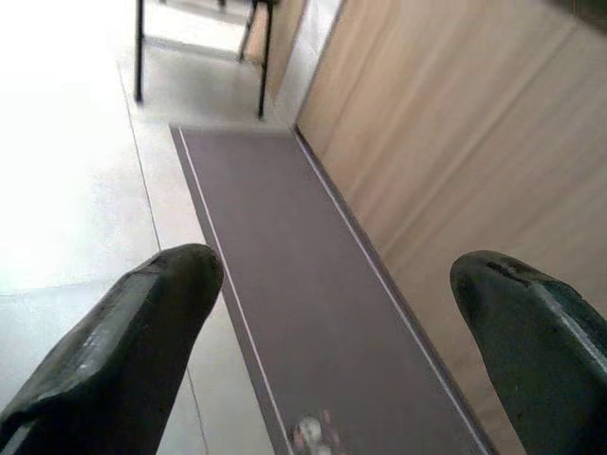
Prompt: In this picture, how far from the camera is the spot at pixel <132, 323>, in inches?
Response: The distance between the lens and the spot at pixel <132, 323> is 2.5 in.

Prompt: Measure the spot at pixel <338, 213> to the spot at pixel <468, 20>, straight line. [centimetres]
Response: The distance from the spot at pixel <338, 213> to the spot at pixel <468, 20> is 62.7 cm.

